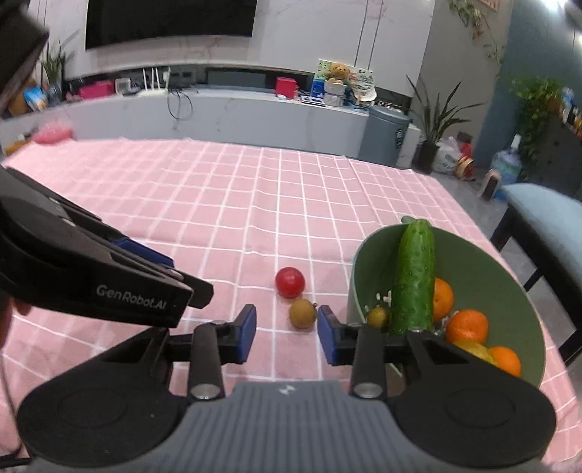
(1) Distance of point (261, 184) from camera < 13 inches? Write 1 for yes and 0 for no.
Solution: 0
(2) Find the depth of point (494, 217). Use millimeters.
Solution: 1547 millimeters
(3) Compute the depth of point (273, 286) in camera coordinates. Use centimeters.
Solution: 27.1 centimeters
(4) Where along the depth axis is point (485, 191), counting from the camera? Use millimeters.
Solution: 1698 millimeters
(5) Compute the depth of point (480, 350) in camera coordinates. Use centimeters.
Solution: 14.4 centimeters
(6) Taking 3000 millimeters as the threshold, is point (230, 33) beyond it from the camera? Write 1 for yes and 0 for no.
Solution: 0
